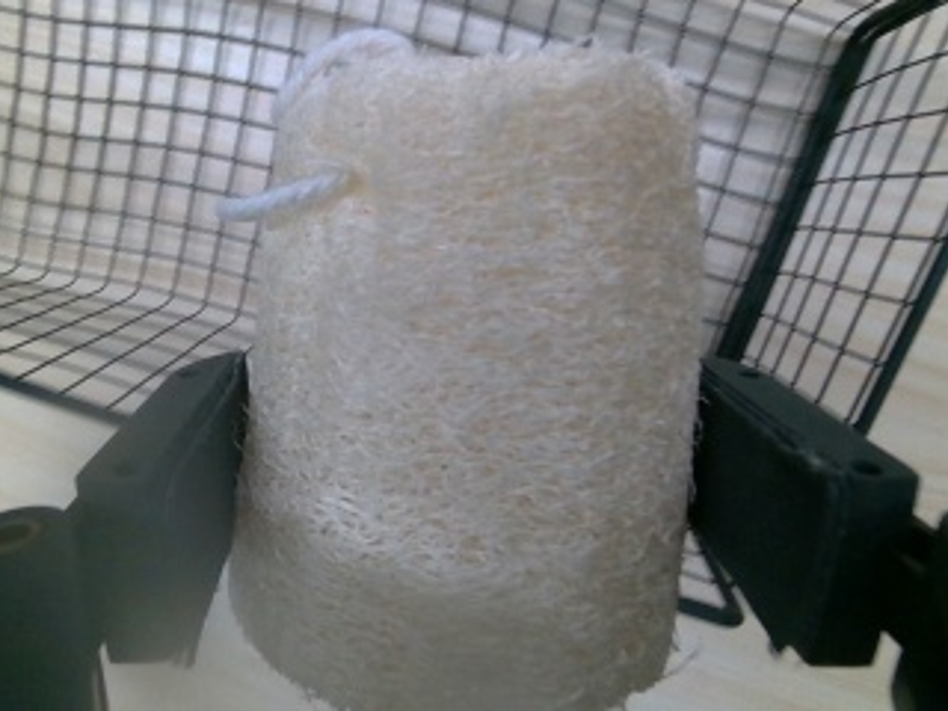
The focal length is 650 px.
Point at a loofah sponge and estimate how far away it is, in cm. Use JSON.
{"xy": [475, 359], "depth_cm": 6.0}
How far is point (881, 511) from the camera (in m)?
0.063
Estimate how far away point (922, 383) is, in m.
0.198
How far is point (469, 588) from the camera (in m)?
0.062
